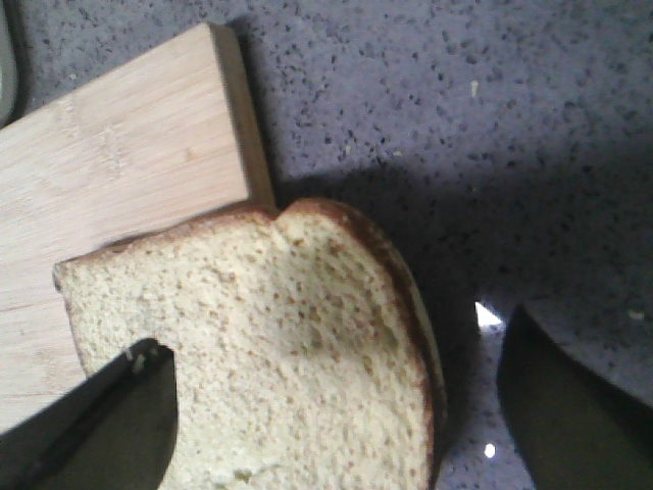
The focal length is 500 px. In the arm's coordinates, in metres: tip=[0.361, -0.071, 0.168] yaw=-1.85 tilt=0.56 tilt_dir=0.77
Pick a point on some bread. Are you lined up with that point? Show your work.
Bread: pixel (289, 313)
Going straight down, the gripper lands at: (388, 335)
Error right in the image ≈ -0.032 m
Error up in the image ≈ 0.003 m
Image right, in the arm's axes = (cos(yaw), sin(yaw)) = (cos(-1.85), sin(-1.85)) = (-0.276, -0.961)
Image up, in the arm's axes = (-sin(yaw), cos(yaw)) = (0.961, -0.276)
Move = error right · image right + error up · image up = -0.032 · (-0.276, -0.961) + 0.003 · (0.961, -0.276) = (0.012, 0.030) m
Target = tip + move = (0.361, -0.071) + (0.012, 0.030) = (0.373, -0.041) m
Length of the move = √(0.012² + 0.030²) = 0.032 m
Lined up (within 0.02 m)? 0.032 ≥ 0.02, so no
